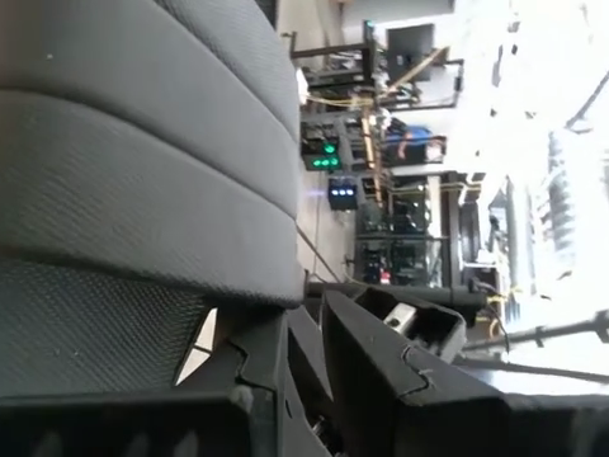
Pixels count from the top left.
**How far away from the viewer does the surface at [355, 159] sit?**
543.0 cm.

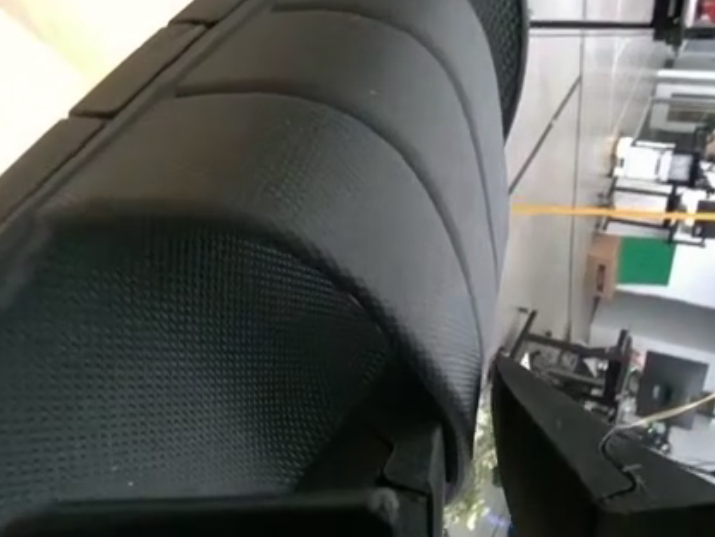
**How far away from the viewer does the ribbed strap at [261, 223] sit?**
7.5 cm.

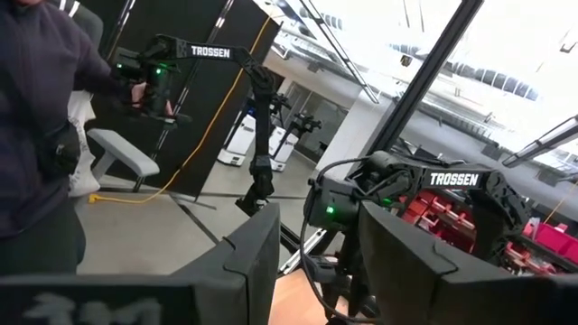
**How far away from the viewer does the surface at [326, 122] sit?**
529.4 cm.

